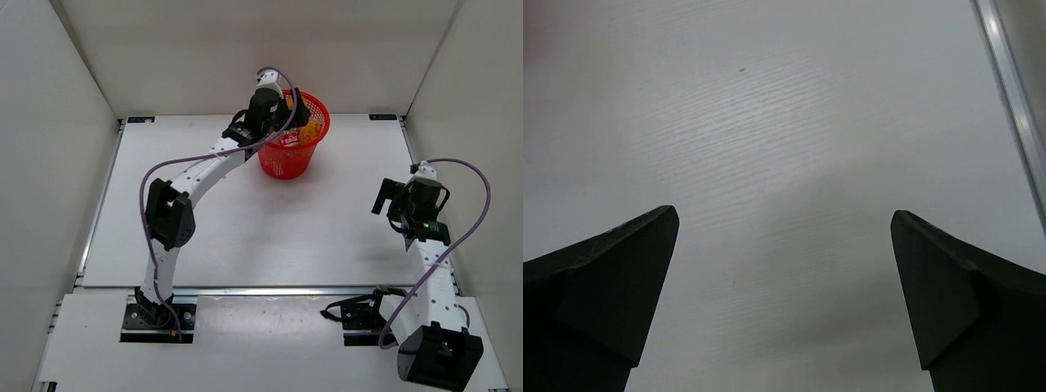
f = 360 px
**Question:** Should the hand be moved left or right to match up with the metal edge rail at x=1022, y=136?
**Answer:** right

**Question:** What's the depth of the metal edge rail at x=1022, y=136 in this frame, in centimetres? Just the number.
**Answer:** 28.0

